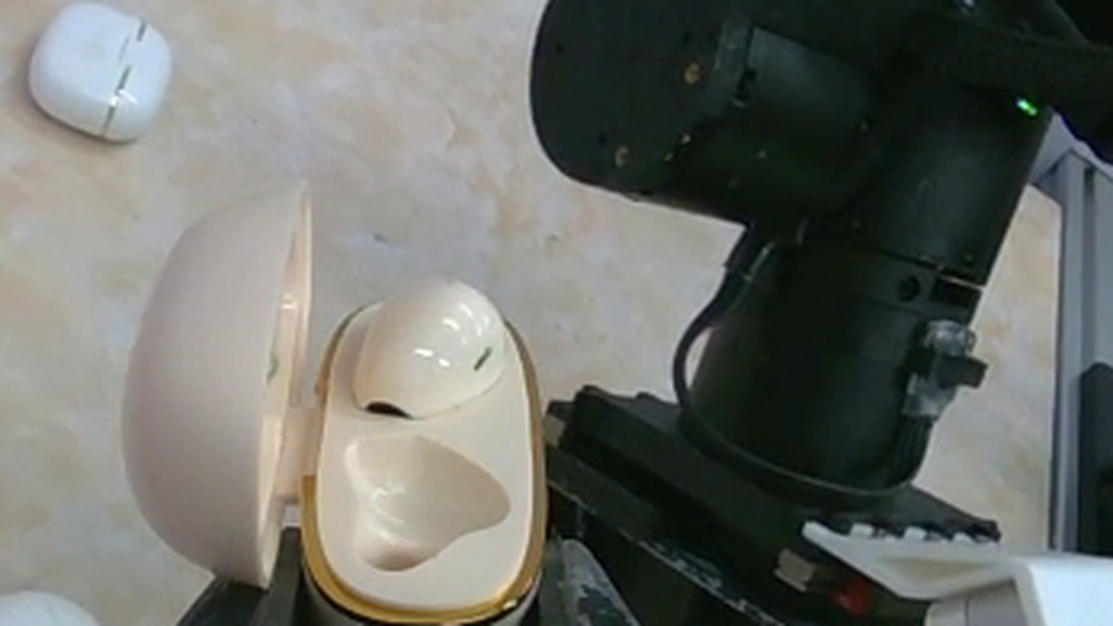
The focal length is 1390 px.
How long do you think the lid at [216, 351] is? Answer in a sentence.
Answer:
At full length, the lid at [216, 351] measures close to 3.4 cm.
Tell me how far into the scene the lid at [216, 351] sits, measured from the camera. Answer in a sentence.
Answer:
The image puts the lid at [216, 351] at a depth of 12.3 cm.
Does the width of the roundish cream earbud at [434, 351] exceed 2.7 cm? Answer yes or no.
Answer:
No
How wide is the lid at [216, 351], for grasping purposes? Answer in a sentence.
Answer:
From the image, the width of the lid at [216, 351] is estimated at 1.5 cm.
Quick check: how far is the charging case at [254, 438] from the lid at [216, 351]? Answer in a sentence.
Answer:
The vector from the charging case at [254, 438] to the lid at [216, 351] has a length of 0.9 cm.
